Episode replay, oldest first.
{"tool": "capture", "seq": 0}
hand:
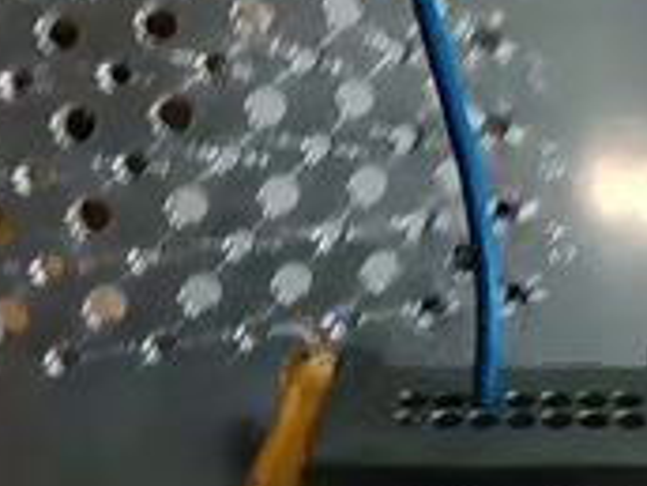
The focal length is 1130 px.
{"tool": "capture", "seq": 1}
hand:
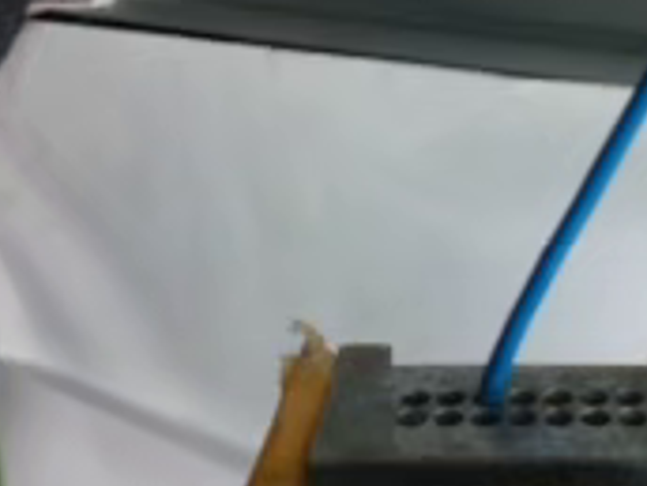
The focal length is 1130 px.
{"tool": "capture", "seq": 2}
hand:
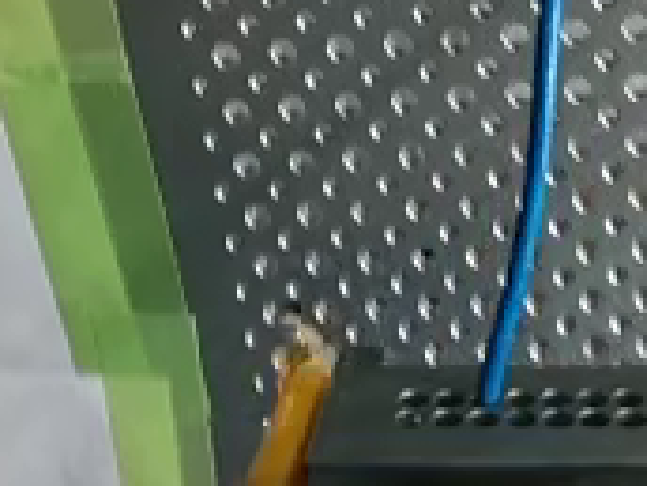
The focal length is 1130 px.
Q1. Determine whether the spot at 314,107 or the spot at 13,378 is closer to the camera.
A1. The spot at 314,107.

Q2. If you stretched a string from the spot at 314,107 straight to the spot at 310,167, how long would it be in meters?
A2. 0.023 m.

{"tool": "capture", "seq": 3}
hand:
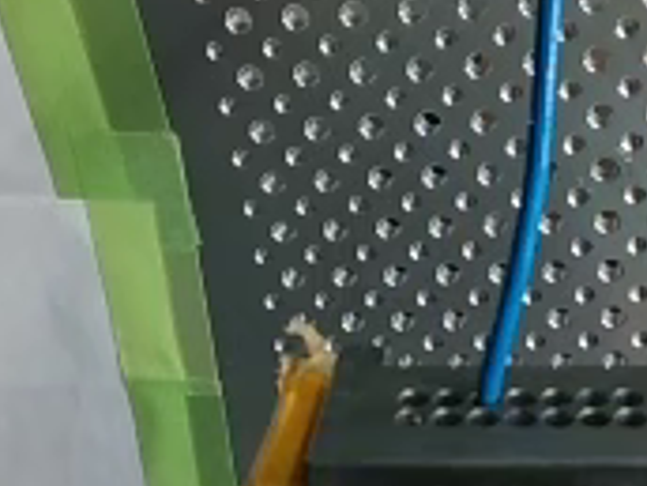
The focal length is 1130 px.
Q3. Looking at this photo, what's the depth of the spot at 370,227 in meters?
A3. 0.416 m.

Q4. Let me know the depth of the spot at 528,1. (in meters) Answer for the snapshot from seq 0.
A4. 0.254 m.

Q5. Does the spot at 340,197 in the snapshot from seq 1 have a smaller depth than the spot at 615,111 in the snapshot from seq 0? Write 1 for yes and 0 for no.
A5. 0

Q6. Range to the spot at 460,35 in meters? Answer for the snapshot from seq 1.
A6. 0.379 m.

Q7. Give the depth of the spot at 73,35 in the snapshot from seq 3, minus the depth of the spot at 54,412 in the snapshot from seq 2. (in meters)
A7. -0.070 m.

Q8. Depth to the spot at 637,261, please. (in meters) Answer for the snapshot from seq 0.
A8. 0.259 m.

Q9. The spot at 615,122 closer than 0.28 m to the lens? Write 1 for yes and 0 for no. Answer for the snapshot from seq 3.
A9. 0

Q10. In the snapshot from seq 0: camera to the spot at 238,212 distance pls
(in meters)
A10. 0.255 m.

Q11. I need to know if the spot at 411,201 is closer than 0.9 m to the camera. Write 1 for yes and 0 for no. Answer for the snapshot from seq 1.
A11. 1

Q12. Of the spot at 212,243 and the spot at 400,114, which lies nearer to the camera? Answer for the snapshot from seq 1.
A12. The spot at 400,114.

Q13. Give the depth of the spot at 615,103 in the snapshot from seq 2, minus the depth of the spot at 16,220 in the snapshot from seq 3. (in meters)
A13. -0.083 m.

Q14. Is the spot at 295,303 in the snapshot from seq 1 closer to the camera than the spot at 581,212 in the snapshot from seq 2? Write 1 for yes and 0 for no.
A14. 0

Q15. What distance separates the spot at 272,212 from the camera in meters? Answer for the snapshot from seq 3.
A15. 0.424 m.

